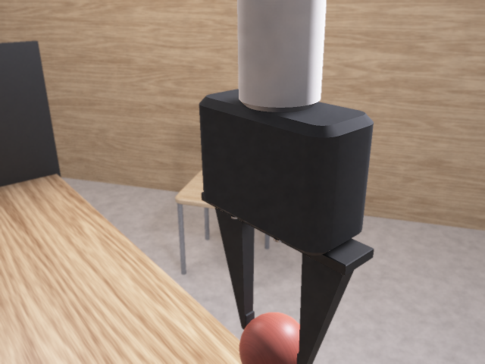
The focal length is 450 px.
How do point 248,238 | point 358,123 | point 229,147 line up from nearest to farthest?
1. point 358,123
2. point 229,147
3. point 248,238

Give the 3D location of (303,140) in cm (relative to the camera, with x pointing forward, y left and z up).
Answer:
(19.1, -2.6, 1.8)

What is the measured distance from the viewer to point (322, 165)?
0.628ft

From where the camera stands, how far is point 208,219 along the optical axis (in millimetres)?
2728

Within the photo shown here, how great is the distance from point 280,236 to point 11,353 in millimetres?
709

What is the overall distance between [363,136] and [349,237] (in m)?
0.051

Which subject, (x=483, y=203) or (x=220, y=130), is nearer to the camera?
(x=220, y=130)

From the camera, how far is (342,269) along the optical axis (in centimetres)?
20.8

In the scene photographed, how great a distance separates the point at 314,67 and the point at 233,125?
0.158 ft

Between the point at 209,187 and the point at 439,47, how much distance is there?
106.12 inches

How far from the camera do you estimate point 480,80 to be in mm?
2578

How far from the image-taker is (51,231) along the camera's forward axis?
1.114 m

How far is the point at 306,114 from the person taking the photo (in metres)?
0.206

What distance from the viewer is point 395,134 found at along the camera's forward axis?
9.265ft

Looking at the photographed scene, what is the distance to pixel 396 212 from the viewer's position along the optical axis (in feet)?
9.909

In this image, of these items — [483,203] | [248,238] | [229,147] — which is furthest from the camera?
[483,203]

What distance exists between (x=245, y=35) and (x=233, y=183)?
7.6 centimetres

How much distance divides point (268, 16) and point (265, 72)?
2.4 cm

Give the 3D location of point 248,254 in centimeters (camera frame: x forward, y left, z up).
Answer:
(28.2, -0.4, -4.5)

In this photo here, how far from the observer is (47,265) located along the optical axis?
0.978 m

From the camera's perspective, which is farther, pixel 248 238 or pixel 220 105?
pixel 248 238

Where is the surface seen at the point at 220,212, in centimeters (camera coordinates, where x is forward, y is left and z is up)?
(28.3, 1.4, -1.9)
